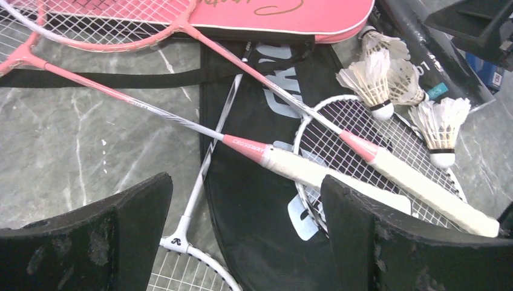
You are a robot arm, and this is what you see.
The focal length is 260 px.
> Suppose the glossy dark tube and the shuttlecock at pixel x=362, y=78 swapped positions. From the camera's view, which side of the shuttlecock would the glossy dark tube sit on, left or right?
left
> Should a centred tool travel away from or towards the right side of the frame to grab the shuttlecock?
towards
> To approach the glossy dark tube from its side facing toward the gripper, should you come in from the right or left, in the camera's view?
left
